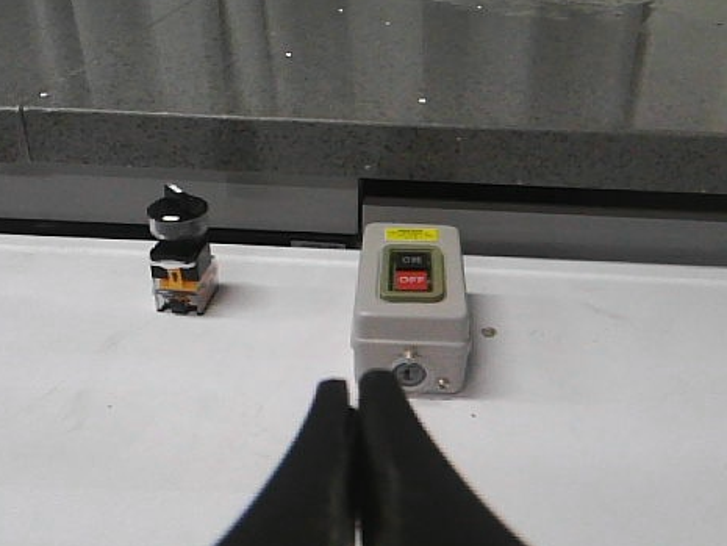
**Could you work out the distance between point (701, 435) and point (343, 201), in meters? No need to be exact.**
The distance is about 0.26 m.

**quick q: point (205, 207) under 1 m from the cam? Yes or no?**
yes

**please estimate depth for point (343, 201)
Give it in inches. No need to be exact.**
It's 21 in away.

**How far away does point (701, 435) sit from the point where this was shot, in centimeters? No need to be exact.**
38 cm, roughly.

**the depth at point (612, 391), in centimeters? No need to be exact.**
Approximately 41 cm.

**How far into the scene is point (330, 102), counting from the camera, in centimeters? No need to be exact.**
That's 52 cm.

